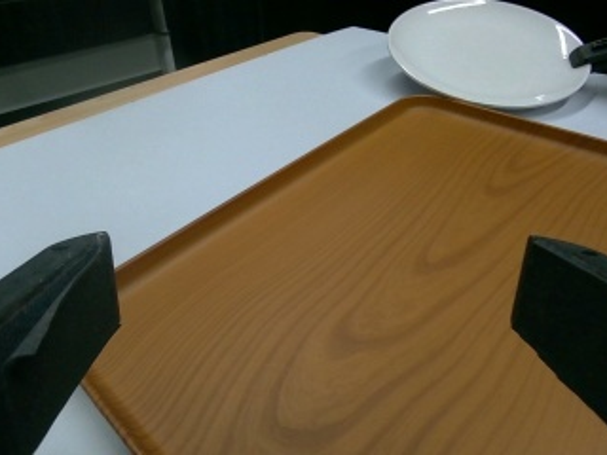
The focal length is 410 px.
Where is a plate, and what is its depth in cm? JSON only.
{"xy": [488, 50], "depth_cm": 45.9}
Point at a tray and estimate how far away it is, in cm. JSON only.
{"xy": [404, 275], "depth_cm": 23.4}
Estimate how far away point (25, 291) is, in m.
0.064
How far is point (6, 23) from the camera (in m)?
1.396
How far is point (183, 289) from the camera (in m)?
0.232
